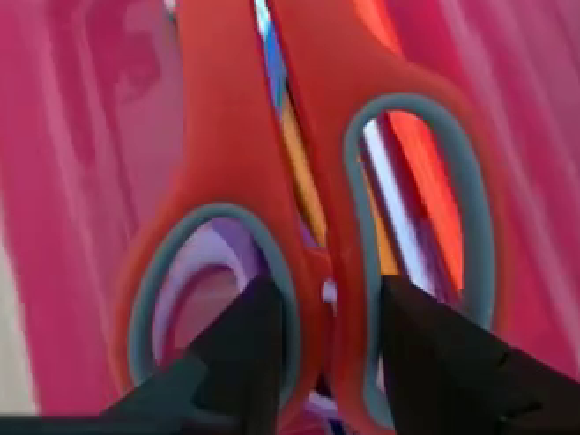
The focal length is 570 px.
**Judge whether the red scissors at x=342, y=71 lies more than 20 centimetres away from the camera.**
No

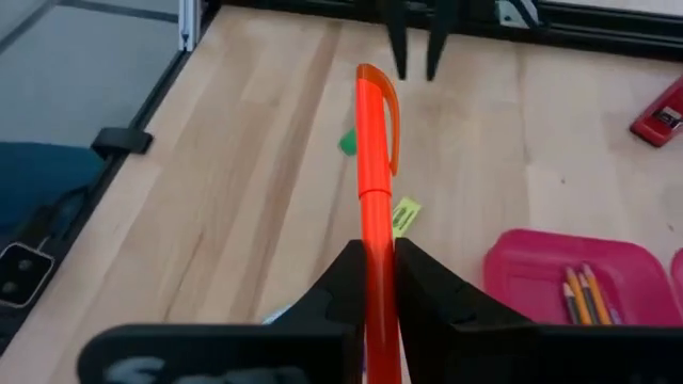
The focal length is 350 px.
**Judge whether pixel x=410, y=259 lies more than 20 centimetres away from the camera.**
No

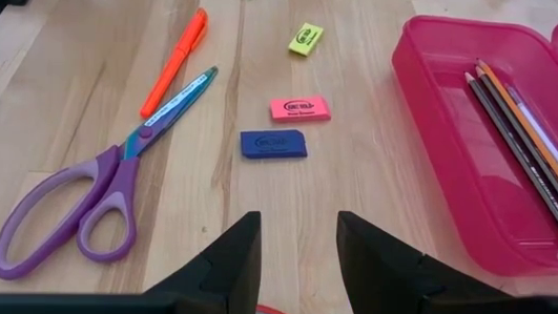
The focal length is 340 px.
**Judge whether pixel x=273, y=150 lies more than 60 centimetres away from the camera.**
No

